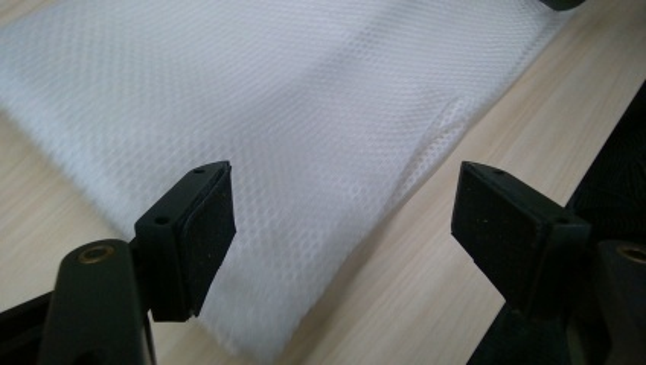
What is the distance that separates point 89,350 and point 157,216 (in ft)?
0.097

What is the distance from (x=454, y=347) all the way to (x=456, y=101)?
0.134 m

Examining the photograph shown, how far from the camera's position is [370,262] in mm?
164

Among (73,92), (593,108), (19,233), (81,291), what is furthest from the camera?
(593,108)

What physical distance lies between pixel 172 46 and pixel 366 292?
17.0 centimetres

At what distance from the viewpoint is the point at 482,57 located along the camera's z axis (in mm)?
206

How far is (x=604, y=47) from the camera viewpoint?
8.71 inches

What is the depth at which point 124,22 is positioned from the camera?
18.6 cm

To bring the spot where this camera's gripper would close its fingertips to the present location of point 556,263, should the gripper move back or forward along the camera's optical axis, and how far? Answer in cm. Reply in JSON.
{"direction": "back", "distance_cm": 4.2}

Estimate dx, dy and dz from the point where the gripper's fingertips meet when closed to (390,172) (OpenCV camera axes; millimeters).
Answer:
(26, -7, 67)

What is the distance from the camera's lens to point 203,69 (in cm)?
18.4

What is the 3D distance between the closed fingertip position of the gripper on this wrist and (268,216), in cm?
6.7

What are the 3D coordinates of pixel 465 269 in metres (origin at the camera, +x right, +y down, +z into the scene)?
(0.072, 0.045, 0.168)

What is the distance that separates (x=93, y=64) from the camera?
0.177 m

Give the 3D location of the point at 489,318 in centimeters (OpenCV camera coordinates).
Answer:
(8.2, 6.7, 16.2)

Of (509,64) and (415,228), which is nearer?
(415,228)

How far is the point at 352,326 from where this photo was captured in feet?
0.507

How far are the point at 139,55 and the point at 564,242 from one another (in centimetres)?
20.7

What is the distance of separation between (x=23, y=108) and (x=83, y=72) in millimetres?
33

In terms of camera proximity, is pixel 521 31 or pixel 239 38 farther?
pixel 521 31

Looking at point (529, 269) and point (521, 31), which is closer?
point (529, 269)

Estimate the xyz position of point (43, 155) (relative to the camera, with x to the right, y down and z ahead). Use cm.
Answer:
(-13.7, -1.3, 16.0)

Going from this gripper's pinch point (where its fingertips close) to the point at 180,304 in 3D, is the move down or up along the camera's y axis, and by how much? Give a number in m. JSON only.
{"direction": "down", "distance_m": 0.025}

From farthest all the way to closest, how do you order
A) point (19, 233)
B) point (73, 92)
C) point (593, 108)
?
1. point (593, 108)
2. point (73, 92)
3. point (19, 233)

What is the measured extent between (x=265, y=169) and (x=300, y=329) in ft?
0.261

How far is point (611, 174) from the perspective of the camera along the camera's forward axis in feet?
0.728

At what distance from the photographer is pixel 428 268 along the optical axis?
0.166 metres
